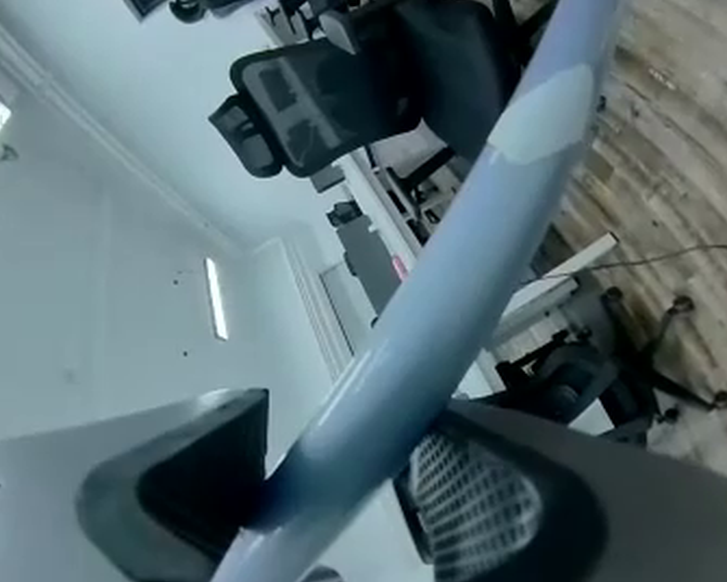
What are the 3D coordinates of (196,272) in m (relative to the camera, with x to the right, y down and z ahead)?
(-2.468, -0.224, 4.494)

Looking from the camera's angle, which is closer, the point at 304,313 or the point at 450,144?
the point at 450,144

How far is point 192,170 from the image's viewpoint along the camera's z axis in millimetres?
3940

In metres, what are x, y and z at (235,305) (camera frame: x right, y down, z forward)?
(-2.020, 0.258, 4.990)

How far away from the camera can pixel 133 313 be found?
3.145m

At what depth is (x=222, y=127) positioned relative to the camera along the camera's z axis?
1.056 metres

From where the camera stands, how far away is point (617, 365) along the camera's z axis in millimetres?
971

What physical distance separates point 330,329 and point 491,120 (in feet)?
14.162

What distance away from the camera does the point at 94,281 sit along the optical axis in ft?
9.126

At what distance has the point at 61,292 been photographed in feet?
7.794

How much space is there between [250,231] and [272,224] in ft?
1.320

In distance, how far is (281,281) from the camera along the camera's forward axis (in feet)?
17.177

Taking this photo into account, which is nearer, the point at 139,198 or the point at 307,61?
the point at 307,61

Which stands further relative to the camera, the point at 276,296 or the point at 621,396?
the point at 276,296

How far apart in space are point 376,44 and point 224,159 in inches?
151.09

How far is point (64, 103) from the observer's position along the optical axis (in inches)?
87.81

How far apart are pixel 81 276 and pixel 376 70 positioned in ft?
11.134
